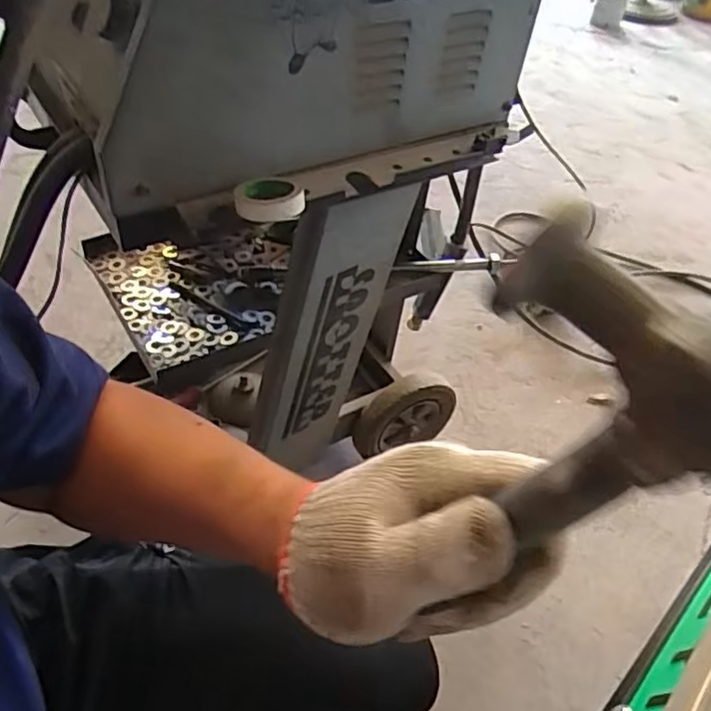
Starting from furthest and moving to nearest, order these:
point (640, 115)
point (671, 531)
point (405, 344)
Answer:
point (640, 115), point (405, 344), point (671, 531)

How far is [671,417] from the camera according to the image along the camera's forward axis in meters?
0.15

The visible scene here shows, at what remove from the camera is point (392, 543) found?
23.4 cm

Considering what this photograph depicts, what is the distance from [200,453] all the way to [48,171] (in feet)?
1.38

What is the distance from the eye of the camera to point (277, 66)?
0.53m

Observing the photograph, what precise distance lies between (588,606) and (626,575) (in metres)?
0.09

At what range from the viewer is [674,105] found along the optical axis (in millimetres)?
2418

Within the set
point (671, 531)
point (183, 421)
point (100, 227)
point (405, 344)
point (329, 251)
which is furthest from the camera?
point (405, 344)

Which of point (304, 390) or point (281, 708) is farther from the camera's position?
point (304, 390)

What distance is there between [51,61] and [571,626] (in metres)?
0.99

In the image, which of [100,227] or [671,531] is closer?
[100,227]

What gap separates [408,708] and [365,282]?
0.46 meters

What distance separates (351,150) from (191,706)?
0.52 meters

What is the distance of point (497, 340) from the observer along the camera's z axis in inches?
53.58

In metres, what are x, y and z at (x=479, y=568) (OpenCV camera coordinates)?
(0.041, 0.070, 0.206)

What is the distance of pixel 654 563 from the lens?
3.357ft

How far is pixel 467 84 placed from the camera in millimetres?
647

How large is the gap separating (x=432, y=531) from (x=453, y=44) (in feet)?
1.73

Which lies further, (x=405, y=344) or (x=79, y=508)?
(x=405, y=344)

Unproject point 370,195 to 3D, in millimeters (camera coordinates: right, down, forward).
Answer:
(16, -164, 645)

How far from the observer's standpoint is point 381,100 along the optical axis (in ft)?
1.95

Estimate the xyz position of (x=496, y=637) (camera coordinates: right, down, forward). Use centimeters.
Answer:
(21.0, 41.9, 93.5)

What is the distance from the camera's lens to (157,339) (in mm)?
785
